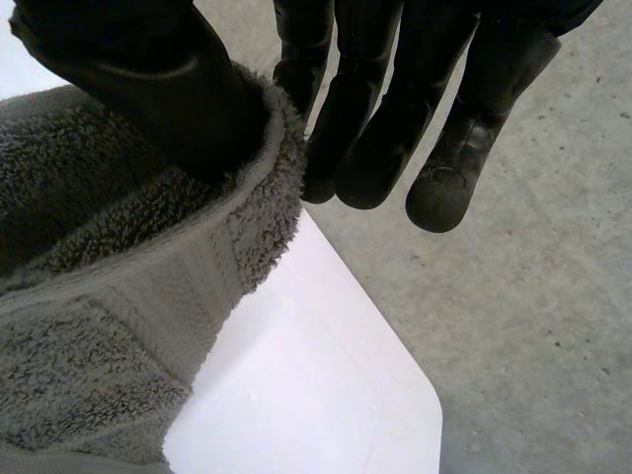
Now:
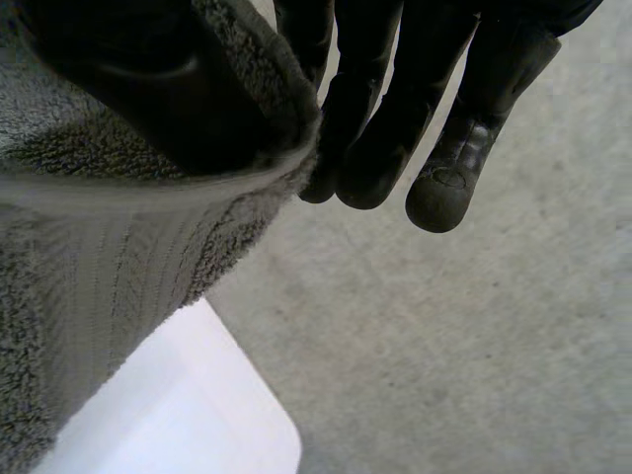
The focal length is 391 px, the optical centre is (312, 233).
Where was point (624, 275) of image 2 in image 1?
out of view
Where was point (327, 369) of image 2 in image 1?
[473, 324]
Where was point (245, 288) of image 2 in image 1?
[374, 230]
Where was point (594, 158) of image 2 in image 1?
out of view
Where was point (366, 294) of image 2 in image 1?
[528, 234]
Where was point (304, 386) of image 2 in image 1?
[444, 342]
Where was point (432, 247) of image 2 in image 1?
[626, 170]
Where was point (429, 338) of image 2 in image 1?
[614, 288]
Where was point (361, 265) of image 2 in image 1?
[522, 198]
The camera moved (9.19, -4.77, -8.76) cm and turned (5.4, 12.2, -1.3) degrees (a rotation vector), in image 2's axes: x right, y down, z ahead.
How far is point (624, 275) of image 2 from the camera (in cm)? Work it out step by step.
In image 1: out of view, so can't triangulate
Depth by eye ~ 64.6 cm
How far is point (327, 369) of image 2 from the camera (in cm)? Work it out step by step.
In image 1: (473, 324)
Lens distortion: small
Corrected for the turn = (473, 324) rotated by (-5.4, -12.2, 1.3) degrees = (383, 360)
Shift in x = 383 - 327 = 56 px
Pixels from centre = 383 - 312 = 71 px
Depth = (focal length * move right - pixels from centre * move ahead) / shift = (391 * 9.19 - 71 * (-8.76)) / 56 = (3593.29 - (-621.96)) / 56 = 4215.25 / 56 = 75.3 cm
